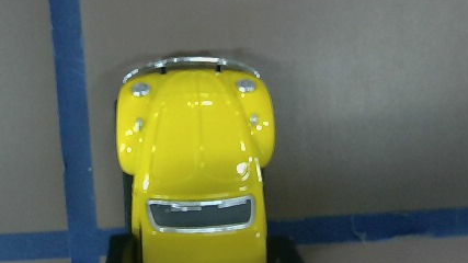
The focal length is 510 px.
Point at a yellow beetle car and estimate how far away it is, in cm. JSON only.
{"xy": [196, 180], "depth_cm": 14.1}
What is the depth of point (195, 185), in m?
0.141
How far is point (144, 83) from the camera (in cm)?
15.3
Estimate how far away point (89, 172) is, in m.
0.174
